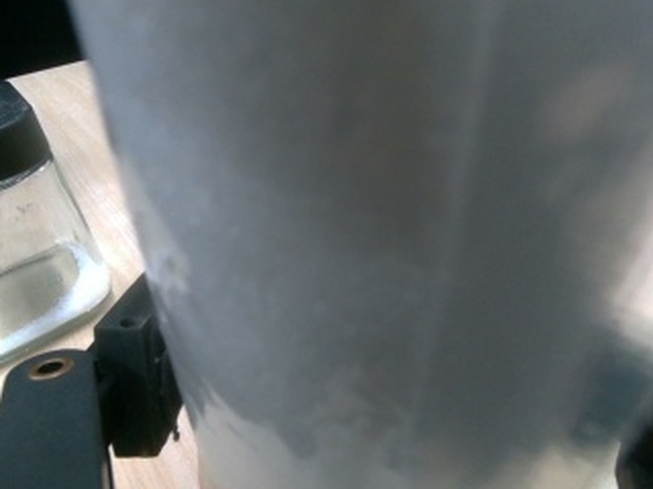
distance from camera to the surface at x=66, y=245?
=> ~16.1 cm
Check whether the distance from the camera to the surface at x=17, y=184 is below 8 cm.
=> Nope
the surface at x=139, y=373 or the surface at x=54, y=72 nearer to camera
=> The surface at x=139, y=373
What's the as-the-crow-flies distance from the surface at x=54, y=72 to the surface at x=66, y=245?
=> ~40.8 cm
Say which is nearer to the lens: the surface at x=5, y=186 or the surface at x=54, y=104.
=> The surface at x=5, y=186
